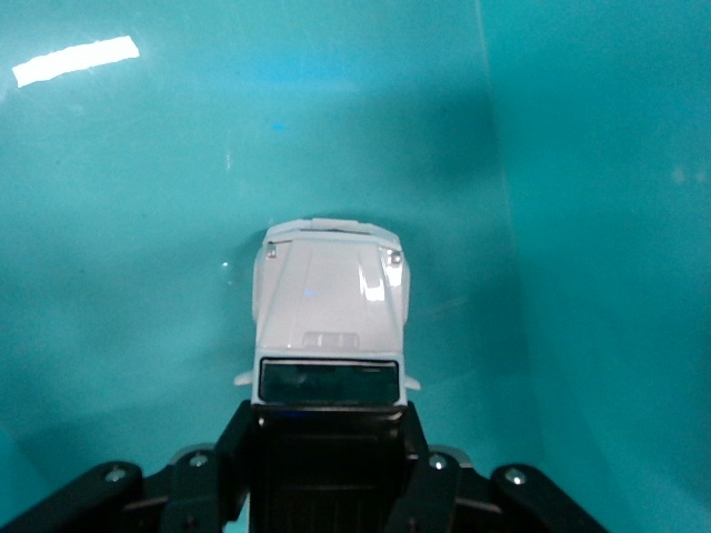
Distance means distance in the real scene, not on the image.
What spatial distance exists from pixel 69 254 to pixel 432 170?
13.5cm

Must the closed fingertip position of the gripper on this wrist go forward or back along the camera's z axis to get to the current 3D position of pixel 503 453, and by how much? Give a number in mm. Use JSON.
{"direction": "forward", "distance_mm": 50}

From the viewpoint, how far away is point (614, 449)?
152mm

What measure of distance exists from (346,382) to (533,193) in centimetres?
9.1

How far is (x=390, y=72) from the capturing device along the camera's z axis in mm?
147

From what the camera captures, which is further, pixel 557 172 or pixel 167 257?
pixel 167 257

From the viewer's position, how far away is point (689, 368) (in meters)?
0.108

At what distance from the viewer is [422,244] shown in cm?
17.0

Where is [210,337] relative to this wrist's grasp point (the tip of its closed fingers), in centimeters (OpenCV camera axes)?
(-4.8, -3.2, 0.7)

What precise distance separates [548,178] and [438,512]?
0.105m

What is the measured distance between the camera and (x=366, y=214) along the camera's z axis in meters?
0.163

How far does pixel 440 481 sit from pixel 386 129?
0.113 metres

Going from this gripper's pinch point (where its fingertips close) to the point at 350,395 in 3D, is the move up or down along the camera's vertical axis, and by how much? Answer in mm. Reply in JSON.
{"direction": "up", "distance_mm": 21}

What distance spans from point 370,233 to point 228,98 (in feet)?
0.215

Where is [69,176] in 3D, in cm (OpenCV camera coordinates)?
(-9.7, -3.1, 14.3)

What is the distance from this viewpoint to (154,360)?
0.171m

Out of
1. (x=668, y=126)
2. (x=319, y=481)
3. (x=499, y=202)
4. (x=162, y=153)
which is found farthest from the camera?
(x=499, y=202)

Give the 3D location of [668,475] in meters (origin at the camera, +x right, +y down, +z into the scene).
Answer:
(0.093, 0.063, 0.128)

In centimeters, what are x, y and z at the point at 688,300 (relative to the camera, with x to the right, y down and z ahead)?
(7.9, 0.8, 10.1)

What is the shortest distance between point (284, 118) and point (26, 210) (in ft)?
0.306

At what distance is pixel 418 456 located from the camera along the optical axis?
0.391ft

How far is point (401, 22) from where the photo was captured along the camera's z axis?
5.59 inches

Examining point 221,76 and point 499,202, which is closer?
point 221,76

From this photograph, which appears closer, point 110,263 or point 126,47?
point 126,47

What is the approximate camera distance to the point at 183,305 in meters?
0.165

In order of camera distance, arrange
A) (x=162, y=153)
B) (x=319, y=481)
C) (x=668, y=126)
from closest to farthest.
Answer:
(x=668, y=126) → (x=319, y=481) → (x=162, y=153)

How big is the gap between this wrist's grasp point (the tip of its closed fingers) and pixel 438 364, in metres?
0.056
